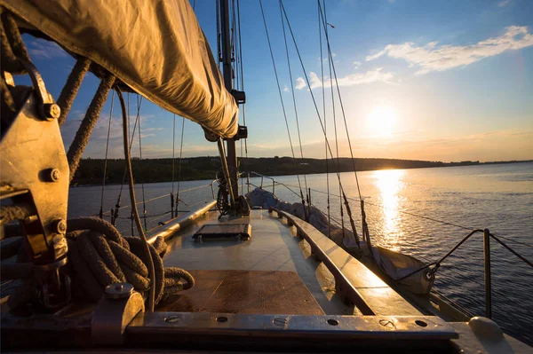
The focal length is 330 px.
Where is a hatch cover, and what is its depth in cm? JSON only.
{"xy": [223, 232], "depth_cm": 314.9}
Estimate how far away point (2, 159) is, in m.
0.722
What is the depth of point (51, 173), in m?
0.822
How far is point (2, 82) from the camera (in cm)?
74.7
